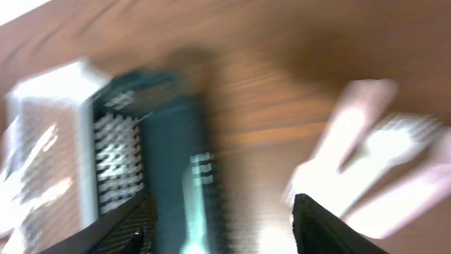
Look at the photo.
Input: Please indicate whether the gripper jaws are to the right or left of the teal container located at <170, 142> in the image.
Output: Right
Input: Pretend the robot grabs the teal fork located at <201, 205> and brings it to the forks located at <373, 162>. Does the gripper carry it left or right in the frame?
Output: Right
Input: In the camera image, is the teal fork located at <201, 205> up or down from the teal container located at <170, 142>?
Output: Down
